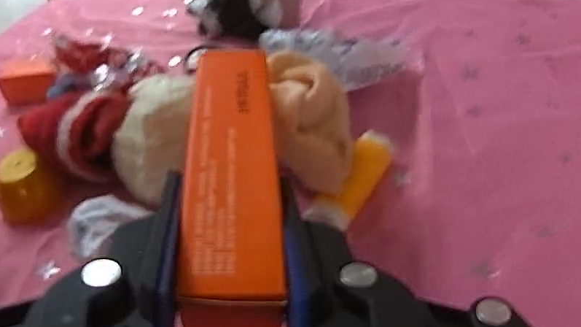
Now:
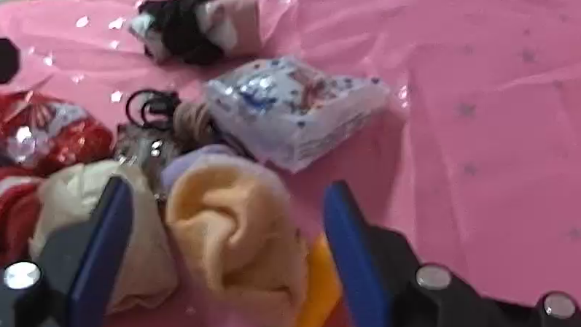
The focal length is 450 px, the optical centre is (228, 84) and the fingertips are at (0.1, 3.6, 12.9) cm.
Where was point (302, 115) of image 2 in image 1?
[346, 48]
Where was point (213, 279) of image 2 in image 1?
[290, 125]
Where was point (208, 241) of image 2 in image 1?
[286, 98]
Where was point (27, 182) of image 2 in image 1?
[113, 94]
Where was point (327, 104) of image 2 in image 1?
[364, 45]
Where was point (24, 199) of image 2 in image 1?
[113, 102]
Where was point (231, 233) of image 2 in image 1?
[307, 91]
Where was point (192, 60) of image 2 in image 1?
[242, 34]
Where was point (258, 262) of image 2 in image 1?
[323, 122]
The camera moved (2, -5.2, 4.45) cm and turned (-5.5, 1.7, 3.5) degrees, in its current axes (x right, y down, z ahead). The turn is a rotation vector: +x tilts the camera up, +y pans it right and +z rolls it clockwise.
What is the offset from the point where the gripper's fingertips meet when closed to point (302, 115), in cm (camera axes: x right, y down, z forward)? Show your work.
In image 1: (346, 48)
Lens distortion: small
With the camera's turn undone = (346, 48) rotated by (5.5, -1.7, -3.5) degrees = (330, -2)
Parallax in y = -2 - 115 = -117 px
Pixels from centre = -2 - 84 = -86 px
Depth = (focal length · move down - pixels from centre · move ahead) / parallax = (450 · (-5.2) - (-86) · 4.45) / (-117) = (-2340 - (-382.7)) / (-117) = -1957.3 / (-117) = 16.7 cm
Right of the camera = (x - centre x) · depth / focal length = (302 - 228) · 16.7 / 450 = 2.7 cm
Down from the camera = (y - centre y) · depth / focal length = (115 - 84) · 16.7 / 450 = 1.2 cm
Offset = (right, down, depth) - fingertips = (2.7, 1.2, 16.7) - (0.1, 3.6, 12.9) = (2.6, -2.4, 3.8) cm
Between the fingers? no
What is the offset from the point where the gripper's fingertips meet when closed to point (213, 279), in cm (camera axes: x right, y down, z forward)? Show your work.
In image 1: (290, 125)
Lens distortion: noticeable, but triangulation still works here
With the camera's turn undone = (290, 125) rotated by (5.5, -1.7, -3.5) degrees = (277, 78)
Parallax in y = 78 - 279 = -201 px
Pixels from centre = 78 - 84 = -6 px
Depth = (focal length · move down - pixels from centre · move ahead) / parallax = (450 · (-5.2) - (-6) · 4.45) / (-201) = (-2340 - (-26.7)) / (-201) = -2313.3 / (-201) = 11.5 cm
Right of the camera ≈ -0.4 cm
Down from the camera ≈ 5.4 cm
Offset = (right, down, depth) - fingertips = (-0.4, 5.4, 11.5) - (0.1, 3.6, 12.9) = (-0.5, 1.8, -1.4) cm
Between the fingers? maybe
